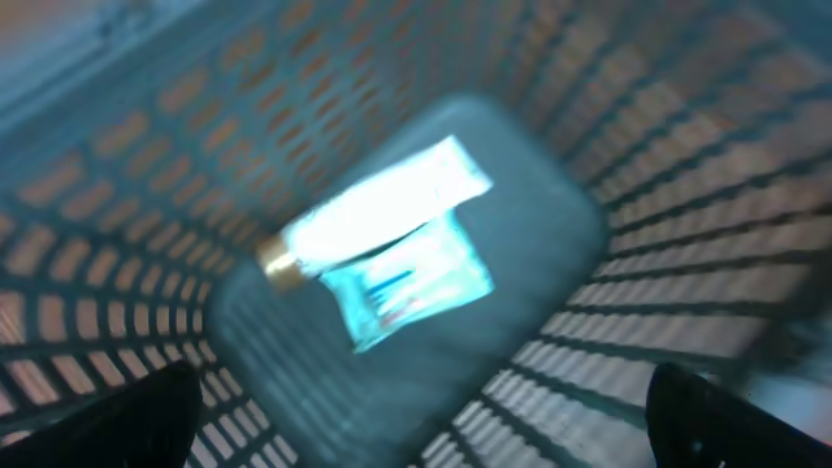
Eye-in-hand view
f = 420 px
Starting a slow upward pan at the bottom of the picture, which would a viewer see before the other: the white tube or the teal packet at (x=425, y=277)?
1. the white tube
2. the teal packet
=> 2
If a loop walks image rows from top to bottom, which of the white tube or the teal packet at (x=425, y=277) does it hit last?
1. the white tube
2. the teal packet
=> 2
